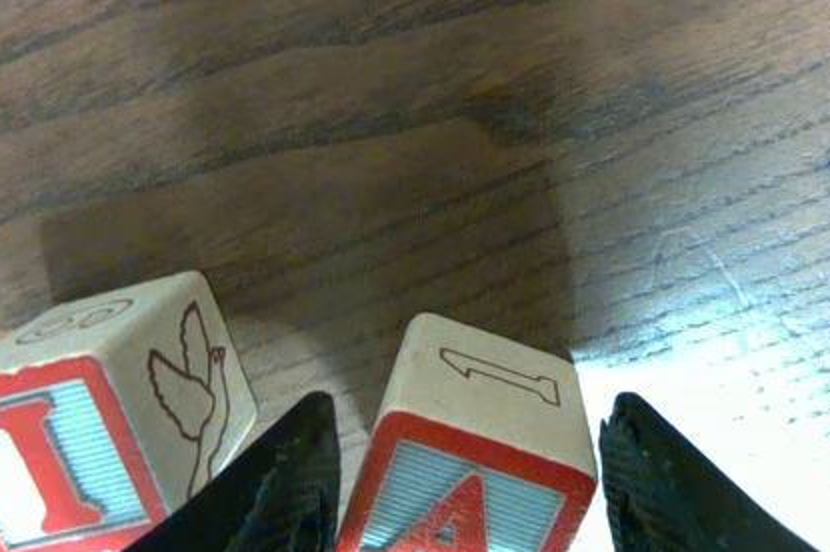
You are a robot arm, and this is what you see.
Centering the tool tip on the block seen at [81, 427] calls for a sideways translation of 2.0 inches left.
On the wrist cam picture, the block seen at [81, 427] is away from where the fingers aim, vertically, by 0.3 inches up.
